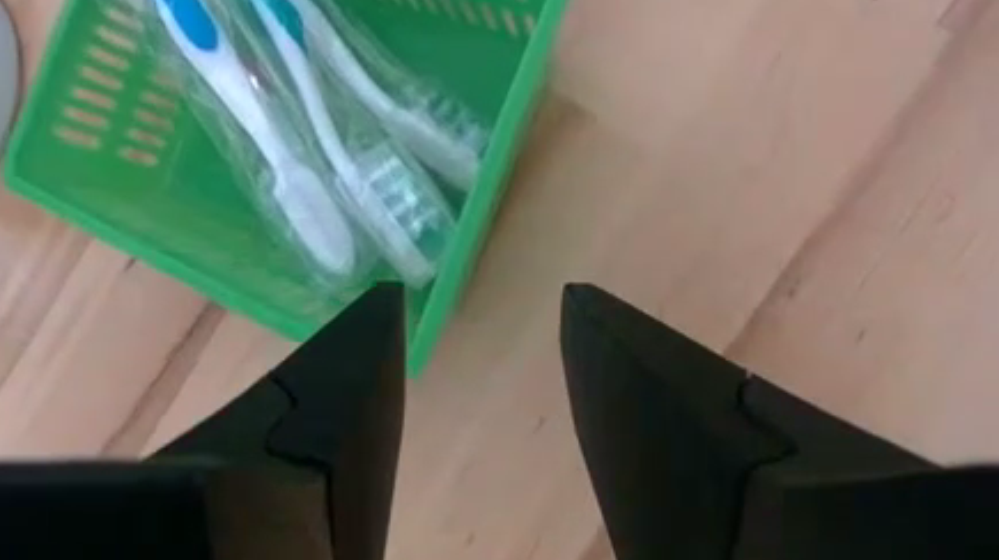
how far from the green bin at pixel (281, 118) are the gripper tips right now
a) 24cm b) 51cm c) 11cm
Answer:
c)
